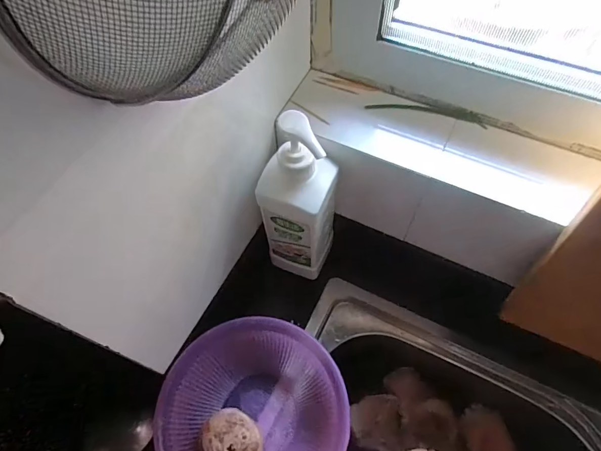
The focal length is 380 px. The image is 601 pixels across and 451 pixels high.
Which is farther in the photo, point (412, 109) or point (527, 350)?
point (527, 350)

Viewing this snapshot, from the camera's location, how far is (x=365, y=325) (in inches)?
21.89

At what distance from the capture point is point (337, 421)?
42.5 cm

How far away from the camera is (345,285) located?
1.866ft

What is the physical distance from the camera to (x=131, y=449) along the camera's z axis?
443 mm

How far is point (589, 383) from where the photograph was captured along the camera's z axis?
0.447 m

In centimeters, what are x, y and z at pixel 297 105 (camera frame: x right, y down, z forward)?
(-0.4, -14.0, 44.9)

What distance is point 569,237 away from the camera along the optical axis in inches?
14.05

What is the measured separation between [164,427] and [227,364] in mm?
98

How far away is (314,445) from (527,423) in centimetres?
33.0

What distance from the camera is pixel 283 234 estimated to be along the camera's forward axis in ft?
1.563

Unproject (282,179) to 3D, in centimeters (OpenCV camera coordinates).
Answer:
(-2.0, -4.9, 40.9)

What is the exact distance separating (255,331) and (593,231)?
36.0cm

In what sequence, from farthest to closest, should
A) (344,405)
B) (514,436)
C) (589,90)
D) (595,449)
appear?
(514,436) > (595,449) > (344,405) > (589,90)

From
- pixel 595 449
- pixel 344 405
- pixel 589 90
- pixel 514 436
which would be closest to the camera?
pixel 589 90

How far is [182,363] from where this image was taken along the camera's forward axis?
0.447 meters

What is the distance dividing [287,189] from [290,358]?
0.780 feet

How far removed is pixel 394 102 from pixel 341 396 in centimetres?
33.4

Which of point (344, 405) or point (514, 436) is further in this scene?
point (514, 436)

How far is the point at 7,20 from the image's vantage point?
0.456 feet

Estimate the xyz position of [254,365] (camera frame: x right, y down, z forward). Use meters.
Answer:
(-0.061, 0.183, 0.503)

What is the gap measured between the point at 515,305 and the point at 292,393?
0.289 m

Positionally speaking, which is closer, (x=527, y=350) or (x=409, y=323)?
(x=527, y=350)
